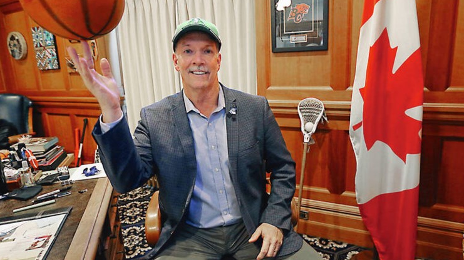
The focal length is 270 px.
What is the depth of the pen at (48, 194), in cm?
125.5
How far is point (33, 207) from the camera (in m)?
1.165
